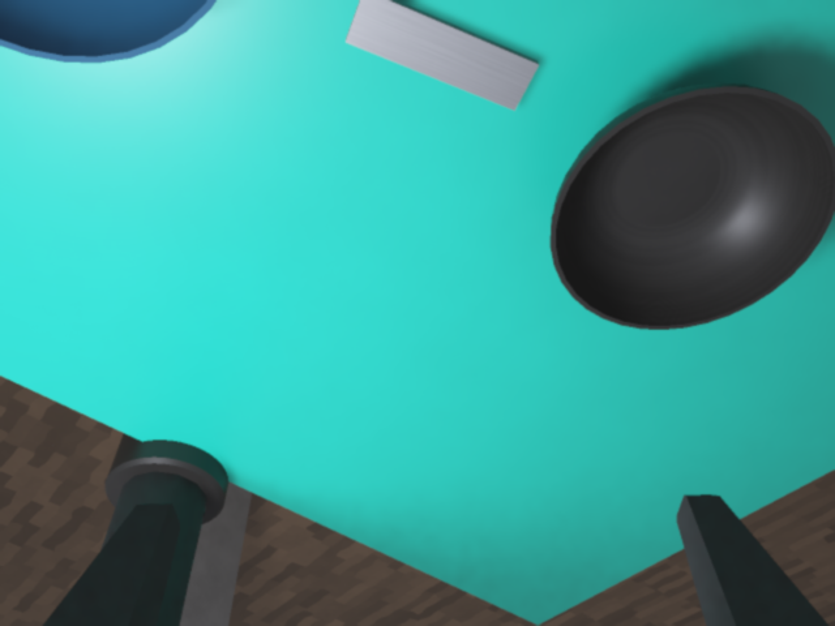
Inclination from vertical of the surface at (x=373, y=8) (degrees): 90
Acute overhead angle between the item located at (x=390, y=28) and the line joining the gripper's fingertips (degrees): 24
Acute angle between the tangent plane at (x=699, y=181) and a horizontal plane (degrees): 0
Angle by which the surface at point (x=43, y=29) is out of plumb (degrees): 30
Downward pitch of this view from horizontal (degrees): 50
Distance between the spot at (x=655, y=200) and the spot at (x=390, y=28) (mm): 181
